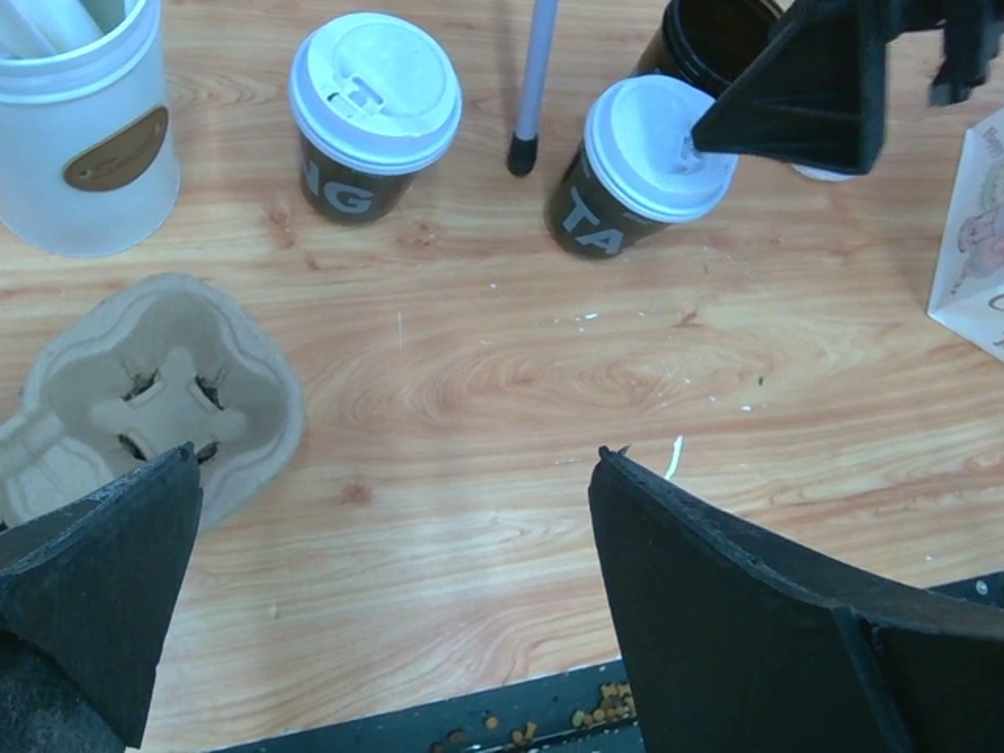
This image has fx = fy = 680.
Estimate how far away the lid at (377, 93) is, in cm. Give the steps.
True span ≈ 8.7 cm
Opposite edges: (296, 53), (455, 132)
Span in the image = √((455 − 296)² + (132 − 53)²) = 178 px
Distance from the camera = focal length × true span / span in the image = 680 × 8.7 / 178 = 33.2 cm
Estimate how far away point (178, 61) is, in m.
0.431
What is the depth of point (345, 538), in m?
0.375
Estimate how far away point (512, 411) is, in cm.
41.9
